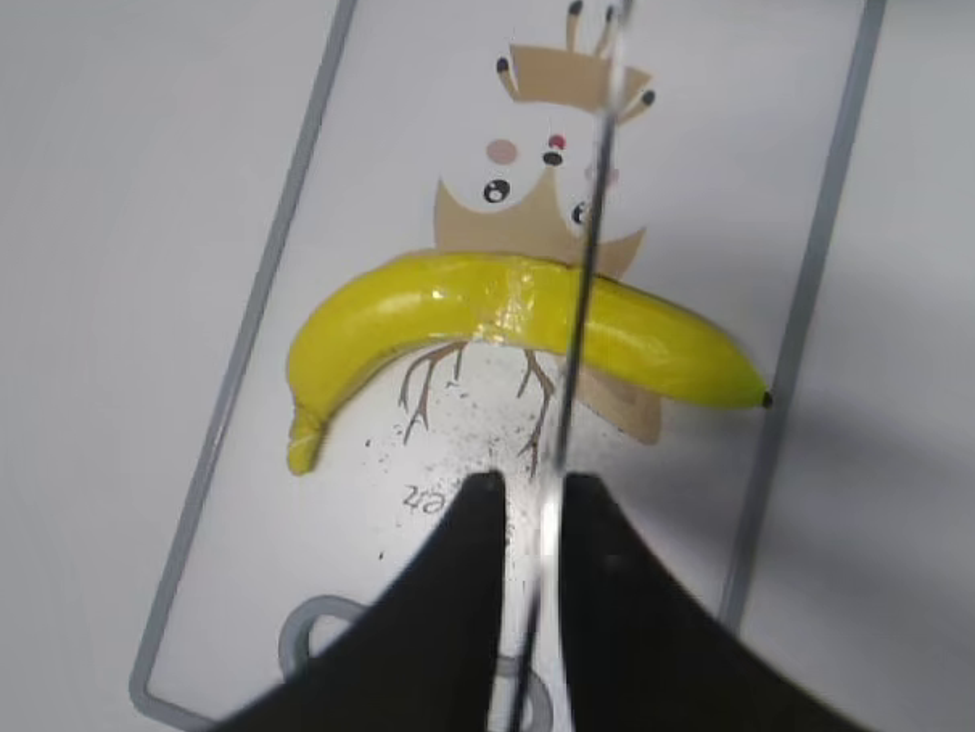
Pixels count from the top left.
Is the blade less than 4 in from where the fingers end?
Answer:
No.
